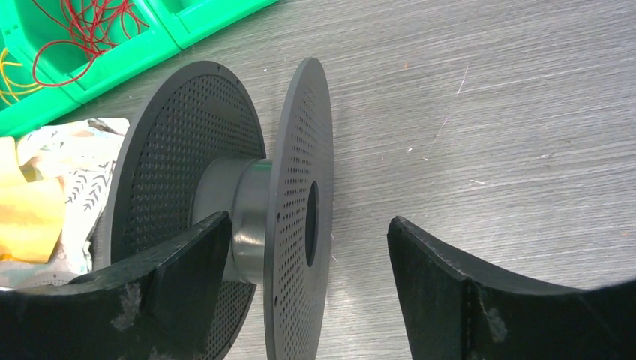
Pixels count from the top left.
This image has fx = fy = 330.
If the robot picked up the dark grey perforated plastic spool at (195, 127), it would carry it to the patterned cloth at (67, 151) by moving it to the left in the frame.
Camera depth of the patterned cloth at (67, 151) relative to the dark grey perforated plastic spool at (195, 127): farther.
